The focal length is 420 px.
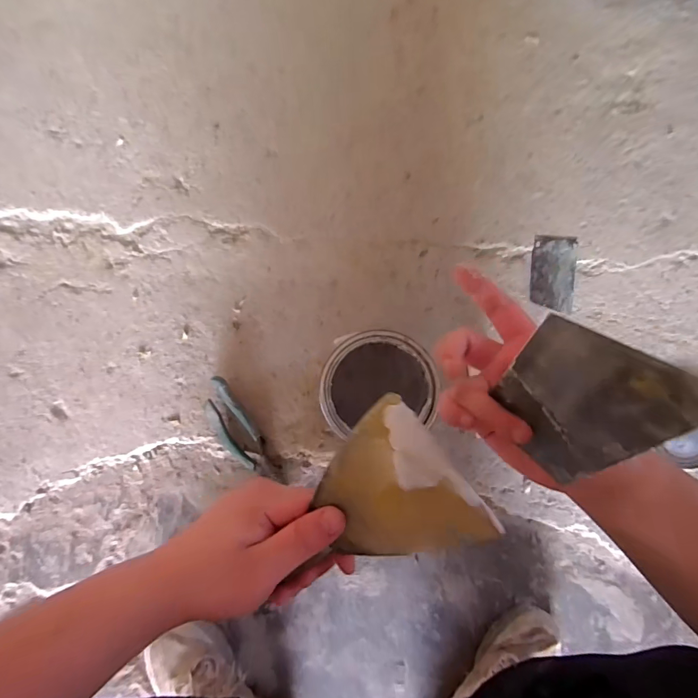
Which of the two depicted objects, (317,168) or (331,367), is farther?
(317,168)

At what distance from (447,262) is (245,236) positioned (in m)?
0.339

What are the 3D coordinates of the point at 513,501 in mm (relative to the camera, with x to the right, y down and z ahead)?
(271, 251, 690)

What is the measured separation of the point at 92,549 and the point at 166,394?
10.68 inches

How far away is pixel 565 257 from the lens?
69.7 cm

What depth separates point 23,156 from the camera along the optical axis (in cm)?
71.9

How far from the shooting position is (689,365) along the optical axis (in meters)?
0.681

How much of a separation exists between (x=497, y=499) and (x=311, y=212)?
564 mm

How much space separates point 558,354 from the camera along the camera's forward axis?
211 mm

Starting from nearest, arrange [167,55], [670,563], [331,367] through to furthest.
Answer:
[670,563] < [331,367] < [167,55]

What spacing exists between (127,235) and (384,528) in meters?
0.668

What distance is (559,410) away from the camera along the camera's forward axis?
0.779 ft

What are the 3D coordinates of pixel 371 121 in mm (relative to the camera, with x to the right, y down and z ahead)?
(38, -391, 722)

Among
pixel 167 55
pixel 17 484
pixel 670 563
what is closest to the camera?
pixel 670 563

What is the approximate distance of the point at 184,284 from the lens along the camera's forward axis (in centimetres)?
69.8

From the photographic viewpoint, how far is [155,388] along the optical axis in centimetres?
67.5

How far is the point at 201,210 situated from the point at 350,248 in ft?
0.852

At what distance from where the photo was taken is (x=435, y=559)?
2.222 ft

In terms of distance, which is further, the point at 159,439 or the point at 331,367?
the point at 159,439

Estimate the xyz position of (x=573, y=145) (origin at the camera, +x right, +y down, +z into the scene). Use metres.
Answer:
(0.384, -0.347, 0.716)

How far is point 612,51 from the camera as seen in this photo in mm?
719

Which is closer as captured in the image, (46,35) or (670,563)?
(670,563)

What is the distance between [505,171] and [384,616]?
0.757 m
